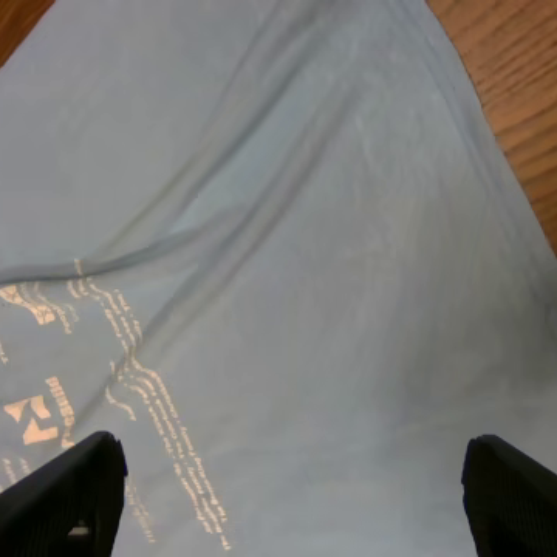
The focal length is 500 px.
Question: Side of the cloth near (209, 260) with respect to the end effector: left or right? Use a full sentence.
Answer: Relative to the end effector, the cloth near (209, 260) falls on the left.

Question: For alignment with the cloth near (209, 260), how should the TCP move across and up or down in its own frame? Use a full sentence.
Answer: The sideways and vertical offset from the gripper's axis to the cloth near (209, 260) is 5.1 cm left and 4.6 cm down.

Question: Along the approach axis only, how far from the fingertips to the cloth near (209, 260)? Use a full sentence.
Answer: Along the gripper's pointing direction, the cloth near (209, 260) lies ahead of the fingertips by 20.8 cm.

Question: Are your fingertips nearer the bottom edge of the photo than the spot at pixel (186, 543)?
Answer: No.

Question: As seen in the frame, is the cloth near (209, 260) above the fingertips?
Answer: Yes.

